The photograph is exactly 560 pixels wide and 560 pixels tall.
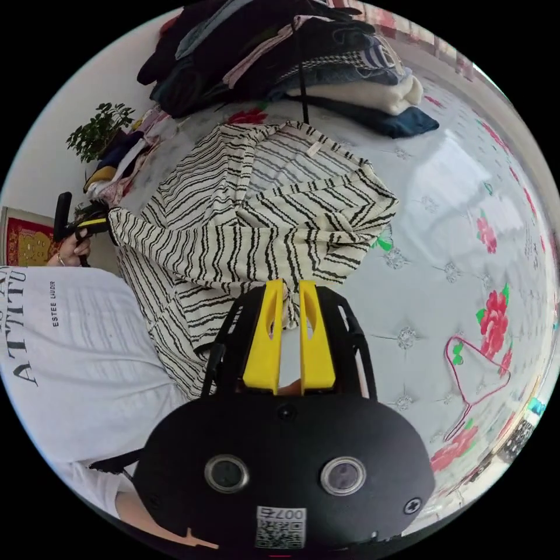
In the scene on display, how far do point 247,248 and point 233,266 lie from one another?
0.04m

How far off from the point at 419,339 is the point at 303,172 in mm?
337

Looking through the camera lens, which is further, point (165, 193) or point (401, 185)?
point (165, 193)

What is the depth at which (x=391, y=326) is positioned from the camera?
0.20m

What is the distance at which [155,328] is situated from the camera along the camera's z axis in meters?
0.29

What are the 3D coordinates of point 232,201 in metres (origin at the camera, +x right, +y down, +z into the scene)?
(-0.087, -0.149, 0.262)

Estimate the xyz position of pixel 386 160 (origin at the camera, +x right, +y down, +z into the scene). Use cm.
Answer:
(19.8, -23.4, 21.5)

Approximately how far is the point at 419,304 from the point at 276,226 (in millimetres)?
251

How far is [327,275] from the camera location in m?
0.21

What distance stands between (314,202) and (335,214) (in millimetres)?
42

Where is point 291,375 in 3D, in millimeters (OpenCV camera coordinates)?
(16, 131, 216)

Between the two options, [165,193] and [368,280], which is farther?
[165,193]

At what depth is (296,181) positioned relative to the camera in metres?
0.25

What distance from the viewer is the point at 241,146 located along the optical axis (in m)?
0.26

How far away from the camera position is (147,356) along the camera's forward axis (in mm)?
268

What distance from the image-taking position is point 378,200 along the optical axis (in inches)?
8.35

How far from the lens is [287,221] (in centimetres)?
24.2

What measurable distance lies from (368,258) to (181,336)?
0.35 metres

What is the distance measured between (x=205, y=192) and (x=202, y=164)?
113 millimetres

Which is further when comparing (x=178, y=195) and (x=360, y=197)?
(x=178, y=195)

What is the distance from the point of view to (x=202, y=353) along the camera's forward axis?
0.785 ft
